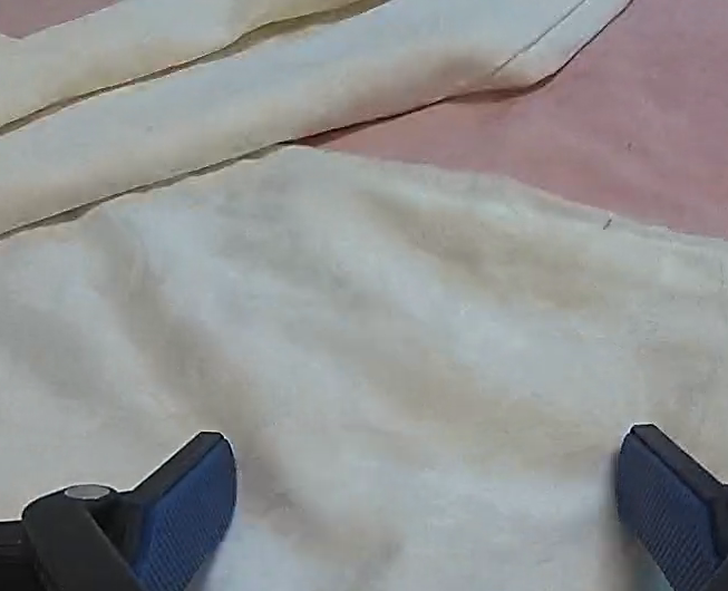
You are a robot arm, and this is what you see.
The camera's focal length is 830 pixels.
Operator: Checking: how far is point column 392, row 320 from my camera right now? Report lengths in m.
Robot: 0.174 m.
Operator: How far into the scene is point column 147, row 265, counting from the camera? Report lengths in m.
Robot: 0.191 m.
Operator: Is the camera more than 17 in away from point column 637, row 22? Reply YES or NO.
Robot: NO.
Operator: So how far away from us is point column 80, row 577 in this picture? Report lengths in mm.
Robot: 78 mm.
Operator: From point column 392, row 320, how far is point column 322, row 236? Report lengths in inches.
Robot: 1.2 in.
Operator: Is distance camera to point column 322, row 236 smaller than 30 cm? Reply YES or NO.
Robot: YES.
